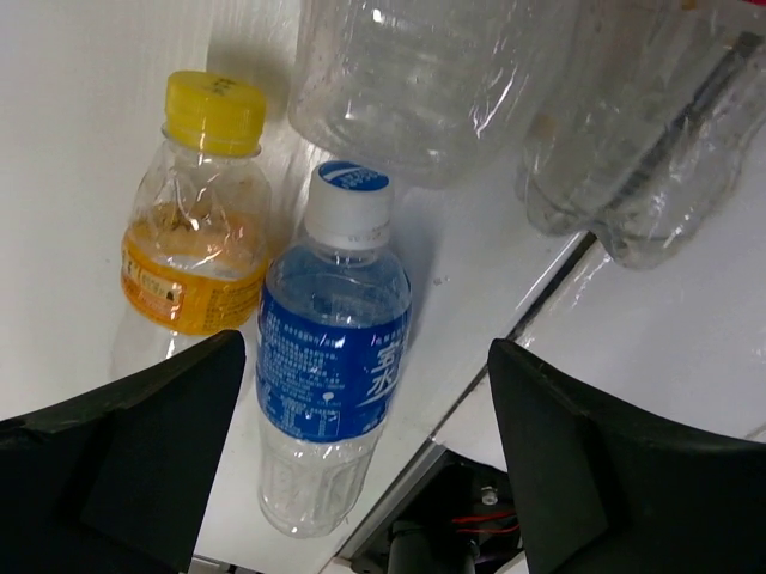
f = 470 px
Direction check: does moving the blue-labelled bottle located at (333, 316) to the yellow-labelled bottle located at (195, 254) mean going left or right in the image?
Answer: Left.
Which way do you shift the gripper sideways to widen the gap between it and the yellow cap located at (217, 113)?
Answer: Right.
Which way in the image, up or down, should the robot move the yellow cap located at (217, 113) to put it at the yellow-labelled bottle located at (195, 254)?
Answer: Down.
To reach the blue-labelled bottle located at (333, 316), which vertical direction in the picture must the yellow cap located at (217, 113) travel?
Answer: Down.
